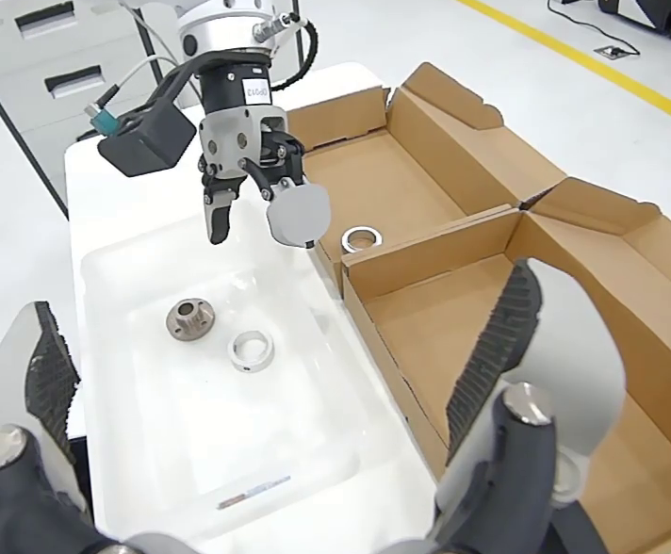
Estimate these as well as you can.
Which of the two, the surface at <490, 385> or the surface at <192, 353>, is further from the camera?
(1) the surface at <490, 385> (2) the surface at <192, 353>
(2)
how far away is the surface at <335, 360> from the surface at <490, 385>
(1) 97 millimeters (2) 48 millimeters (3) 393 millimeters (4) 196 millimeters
(3)
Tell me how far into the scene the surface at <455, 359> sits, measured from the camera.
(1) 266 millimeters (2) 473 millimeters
(2)
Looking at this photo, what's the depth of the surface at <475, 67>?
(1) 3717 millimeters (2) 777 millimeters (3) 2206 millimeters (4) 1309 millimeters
(3)
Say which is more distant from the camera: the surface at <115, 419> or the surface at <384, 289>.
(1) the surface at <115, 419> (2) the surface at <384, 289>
(2)
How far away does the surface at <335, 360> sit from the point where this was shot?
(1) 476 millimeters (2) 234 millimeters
(1)
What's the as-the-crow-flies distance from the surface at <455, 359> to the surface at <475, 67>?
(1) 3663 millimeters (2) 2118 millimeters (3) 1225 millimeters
(2)
